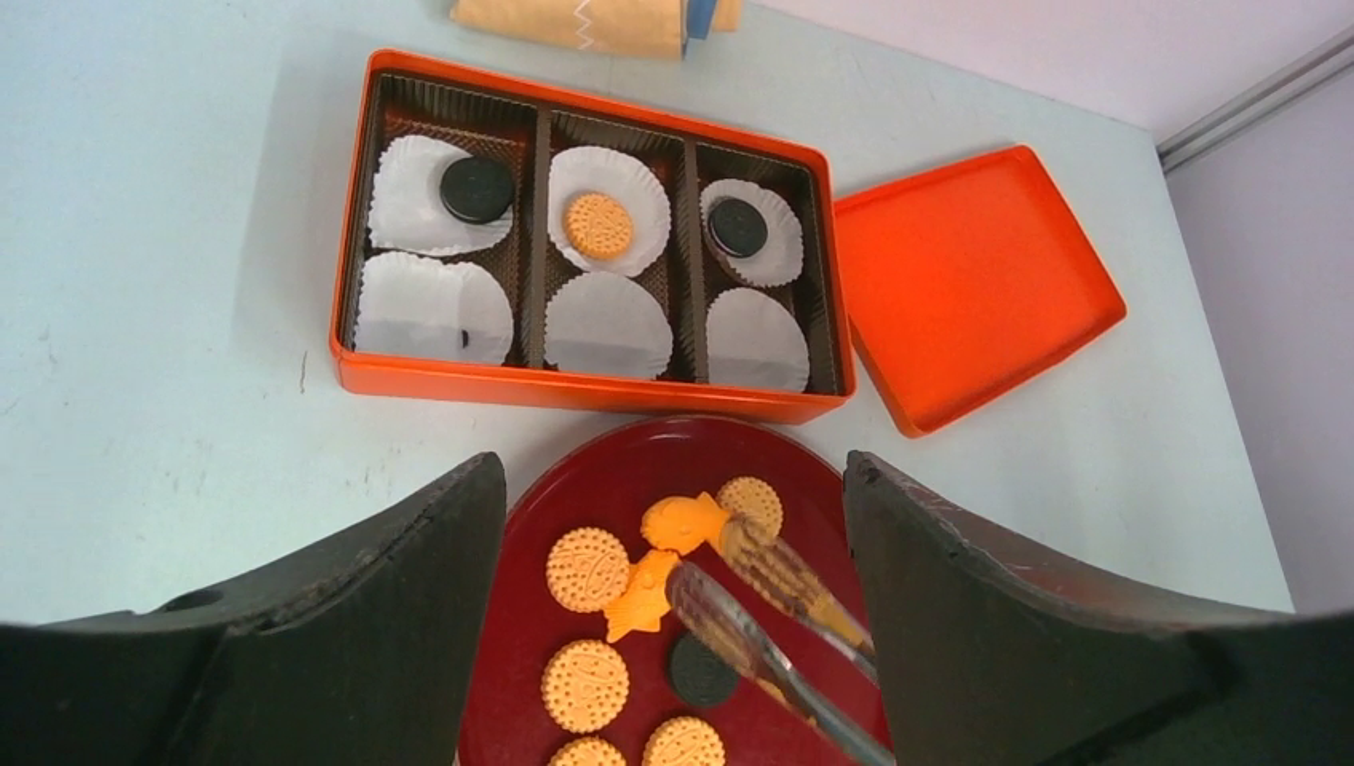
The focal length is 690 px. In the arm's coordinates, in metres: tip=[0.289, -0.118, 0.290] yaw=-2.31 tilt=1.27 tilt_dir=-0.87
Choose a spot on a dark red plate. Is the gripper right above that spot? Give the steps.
Dark red plate: pixel (674, 455)
Spot straight below the gripper: (496, 578)
Error right in the picture ≈ 0.107 m
Error up in the picture ≈ 0.081 m
Picture right, in the arm's axes = (cos(yaw), sin(yaw)) = (cos(-2.31), sin(-2.31)) = (-0.674, -0.739)
Picture up, in the arm's axes = (-sin(yaw), cos(yaw)) = (0.739, -0.674)
Move = error right × picture right + error up × picture up = 0.107 × (-0.674, -0.739) + 0.081 × (0.739, -0.674) = (-0.012, -0.134) m
Target = tip + move = (0.289, -0.118) + (-0.012, -0.134) = (0.277, -0.252) m
Distance to move = √((-0.012)² + (-0.134)²) = 0.135 m
Lined up (within 0.02 m)? 0.135 ≥ 0.02, so no
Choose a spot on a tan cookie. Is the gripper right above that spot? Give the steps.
Tan cookie: pixel (585, 682)
Spot straight below the gripper: (496, 578)
Error right in the picture ≈ 0.052 m
Error up in the picture ≈ -0.055 m
Picture right, in the arm's axes = (cos(yaw), sin(yaw)) = (cos(-2.31), sin(-2.31)) = (-0.674, -0.739)
Picture up, in the arm's axes = (-sin(yaw), cos(yaw)) = (0.739, -0.674)
Move = error right × picture right + error up × picture up = 0.052 × (-0.674, -0.739) + (-0.055) × (0.739, -0.674) = (-0.076, -0.001) m
Target = tip + move = (0.289, -0.118) + (-0.076, -0.001) = (0.213, -0.119) m
Distance to move = √((-0.076)² + (-0.001)²) = 0.076 m
Lined up (within 0.02 m)? 0.076 ≥ 0.02, so no
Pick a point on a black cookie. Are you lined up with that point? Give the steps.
Black cookie: pixel (476, 179)
Spot straight below the gripper: (496, 578)
Error right in the picture ≈ -0.037 m
Error up in the picture ≈ 0.251 m
Picture right, in the arm's axes = (cos(yaw), sin(yaw)) = (cos(-2.31), sin(-2.31)) = (-0.674, -0.739)
Picture up, in the arm's axes = (-sin(yaw), cos(yaw)) = (0.739, -0.674)
Move = error right × picture right + error up × picture up = -0.037 × (-0.674, -0.739) + 0.251 × (0.739, -0.674) = (0.210, -0.142) m
Target = tip + move = (0.289, -0.118) + (0.210, -0.142) = (0.499, -0.260) m
Distance to move = √(0.210² + (-0.142)²) = 0.254 m
Lined up (within 0.02 m)? 0.254 ≥ 0.02, so no
